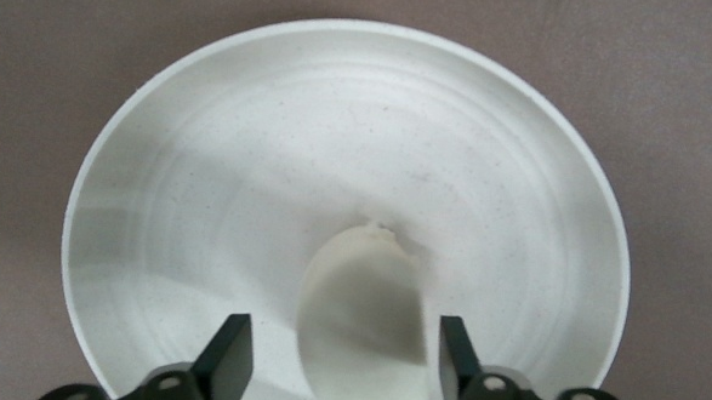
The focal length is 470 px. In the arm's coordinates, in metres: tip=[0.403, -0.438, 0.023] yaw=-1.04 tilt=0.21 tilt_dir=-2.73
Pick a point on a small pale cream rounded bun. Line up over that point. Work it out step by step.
Small pale cream rounded bun: pixel (360, 324)
Spot straight below the gripper: (344, 354)
Gap right in the picture ≈ 0.007 m
Gap up in the picture ≈ 0.022 m
Picture right, in the arm's axes = (cos(yaw), sin(yaw)) = (cos(-1.04), sin(-1.04)) = (0.506, -0.862)
Picture up, in the arm's axes = (-sin(yaw), cos(yaw)) = (0.862, 0.506)
Move = gap right · picture right + gap up · picture up = 0.007 · (0.506, -0.862) + 0.022 · (0.862, 0.506) = (0.023, 0.005) m
Goal = tip + move = (0.403, -0.438) + (0.023, 0.005) = (0.426, -0.433) m
Length of the move = √(0.023² + 0.005²) = 0.024 m
Lined up to begin with (within 0.02 m)? 0.024 ≥ 0.02, so no
